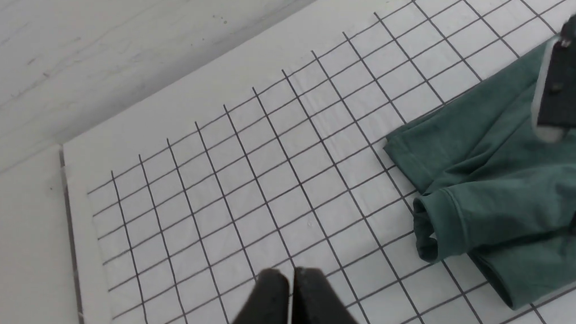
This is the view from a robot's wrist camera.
(1) How much distance separates the camera from pixel (60, 25)?
Solution: 0.677m.
(2) What depth does the camera see pixel (385, 214) at?
Solution: 0.567m.
(3) How much distance separates the camera from pixel (460, 13)?
Solution: 0.653m.
(4) So how far away from us is pixel (163, 208) in this picture?
Solution: 0.683m.
(5) What's the range from the camera to pixel (363, 207)?
Solution: 0.580m.
(6) Depth of pixel (440, 35) from the viewer?
Solution: 0.648m.
